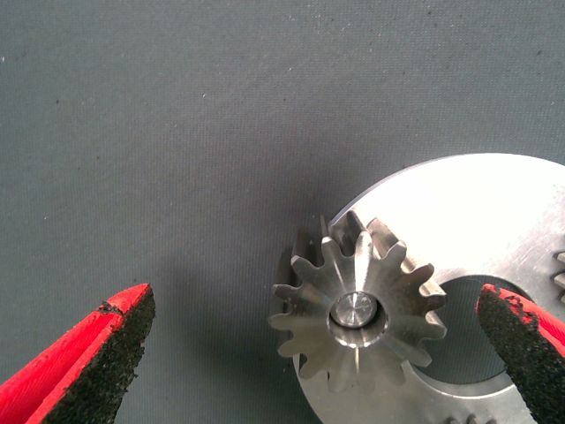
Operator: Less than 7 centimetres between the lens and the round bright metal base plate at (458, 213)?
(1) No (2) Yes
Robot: 1
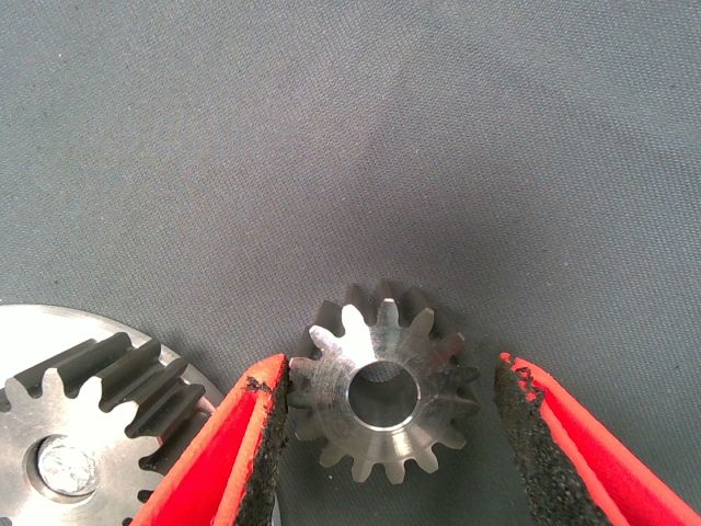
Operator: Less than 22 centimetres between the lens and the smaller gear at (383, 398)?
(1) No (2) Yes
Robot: 2
